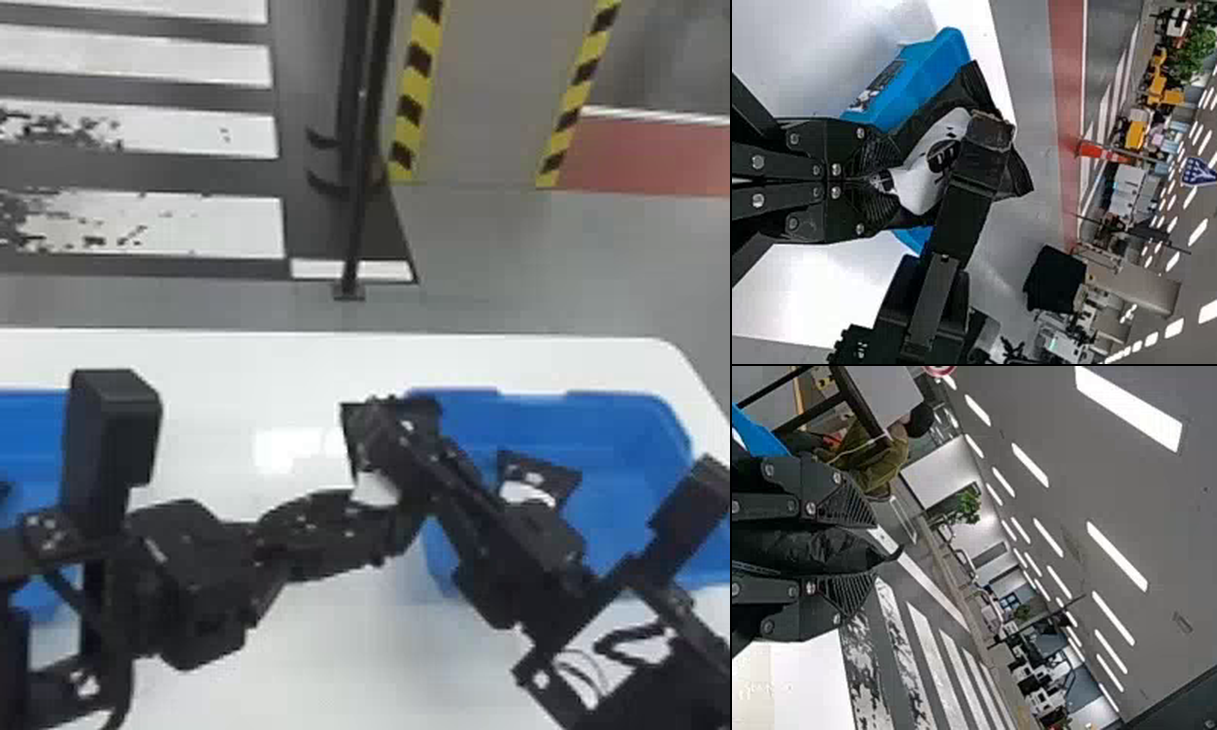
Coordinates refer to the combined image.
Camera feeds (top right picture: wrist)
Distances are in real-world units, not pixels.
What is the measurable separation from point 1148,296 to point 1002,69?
22.499ft

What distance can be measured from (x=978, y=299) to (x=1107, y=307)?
188.60 inches

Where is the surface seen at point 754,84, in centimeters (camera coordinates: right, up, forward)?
(-20.0, 8.9, 31.5)

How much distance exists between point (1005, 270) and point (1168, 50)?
7909 millimetres

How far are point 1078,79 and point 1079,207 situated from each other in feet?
10.78

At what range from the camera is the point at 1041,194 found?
160.32 inches

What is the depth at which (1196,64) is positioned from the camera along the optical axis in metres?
8.03

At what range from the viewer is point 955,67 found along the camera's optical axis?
459mm

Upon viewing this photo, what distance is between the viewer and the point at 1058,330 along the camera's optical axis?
19.056 ft

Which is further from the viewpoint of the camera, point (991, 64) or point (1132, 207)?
point (1132, 207)

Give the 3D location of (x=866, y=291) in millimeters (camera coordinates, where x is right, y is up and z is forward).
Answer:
(-166, -171, 524)

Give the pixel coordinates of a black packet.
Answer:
(933,162)

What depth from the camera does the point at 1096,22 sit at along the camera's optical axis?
3792 mm

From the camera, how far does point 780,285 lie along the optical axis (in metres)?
0.40

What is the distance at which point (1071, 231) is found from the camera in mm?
6749

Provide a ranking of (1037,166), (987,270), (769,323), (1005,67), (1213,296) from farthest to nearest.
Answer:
1. (1213,296)
2. (1037,166)
3. (987,270)
4. (1005,67)
5. (769,323)

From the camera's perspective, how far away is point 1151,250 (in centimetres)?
729.7

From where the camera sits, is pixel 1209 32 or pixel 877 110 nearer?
pixel 877 110
